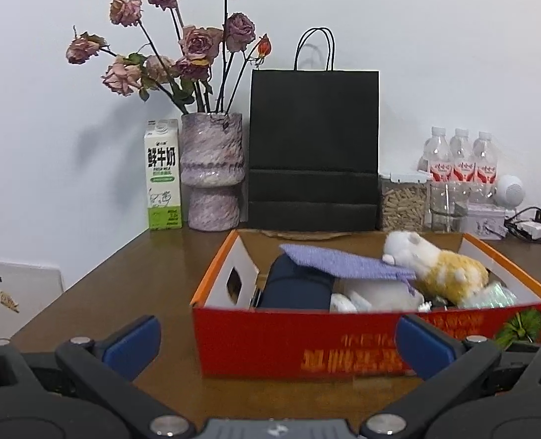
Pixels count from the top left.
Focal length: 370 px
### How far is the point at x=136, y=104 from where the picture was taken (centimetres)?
81.7 cm.

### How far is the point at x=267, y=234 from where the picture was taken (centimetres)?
49.7 cm.

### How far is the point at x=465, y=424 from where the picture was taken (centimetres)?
5.3 cm.

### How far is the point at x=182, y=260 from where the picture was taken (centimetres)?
59.2 cm.

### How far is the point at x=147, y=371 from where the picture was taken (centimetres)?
30.5 cm.

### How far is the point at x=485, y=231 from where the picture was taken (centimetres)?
68.6 cm.

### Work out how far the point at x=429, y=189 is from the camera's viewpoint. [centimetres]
71.3 cm.

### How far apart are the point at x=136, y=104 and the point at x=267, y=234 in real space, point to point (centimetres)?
53.9 cm.

